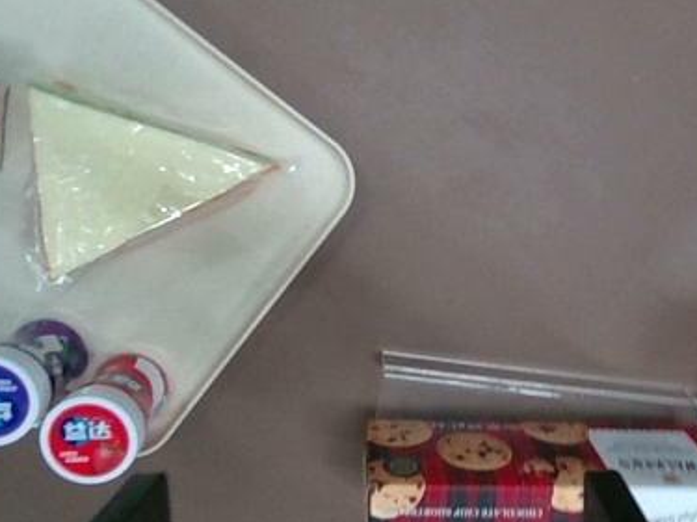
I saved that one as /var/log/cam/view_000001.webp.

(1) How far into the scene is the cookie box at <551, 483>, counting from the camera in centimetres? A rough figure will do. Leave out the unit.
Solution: 41
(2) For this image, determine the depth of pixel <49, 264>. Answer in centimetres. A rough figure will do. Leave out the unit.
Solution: 45
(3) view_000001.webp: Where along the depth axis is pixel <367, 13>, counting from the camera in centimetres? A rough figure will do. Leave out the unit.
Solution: 46
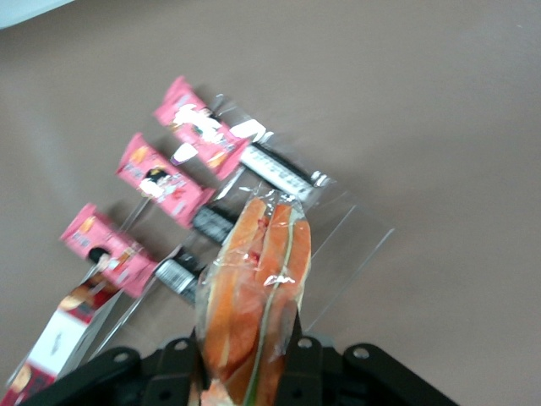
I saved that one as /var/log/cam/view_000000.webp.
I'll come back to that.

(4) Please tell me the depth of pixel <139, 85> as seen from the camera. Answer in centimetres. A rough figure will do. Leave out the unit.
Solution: 44
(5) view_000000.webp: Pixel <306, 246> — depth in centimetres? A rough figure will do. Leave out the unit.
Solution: 16
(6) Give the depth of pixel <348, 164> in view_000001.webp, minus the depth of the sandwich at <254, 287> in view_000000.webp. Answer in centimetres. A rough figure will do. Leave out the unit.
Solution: 34
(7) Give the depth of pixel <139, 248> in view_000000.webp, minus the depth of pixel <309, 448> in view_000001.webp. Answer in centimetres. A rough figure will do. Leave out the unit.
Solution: -10
